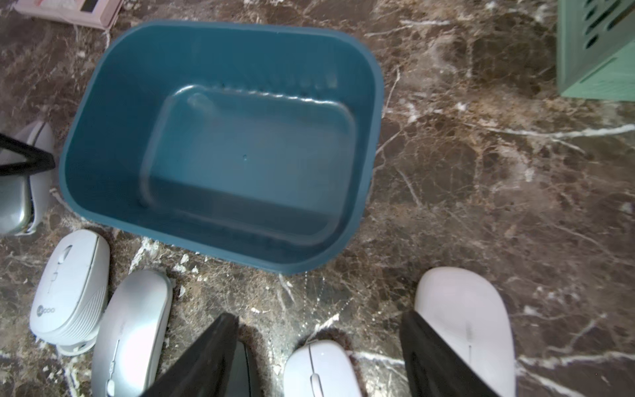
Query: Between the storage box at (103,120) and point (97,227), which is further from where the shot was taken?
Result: Point (97,227).
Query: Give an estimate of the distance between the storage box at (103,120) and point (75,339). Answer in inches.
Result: Around 8 inches.
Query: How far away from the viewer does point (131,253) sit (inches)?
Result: Around 9 inches.
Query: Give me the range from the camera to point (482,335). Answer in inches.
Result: Around 6 inches.
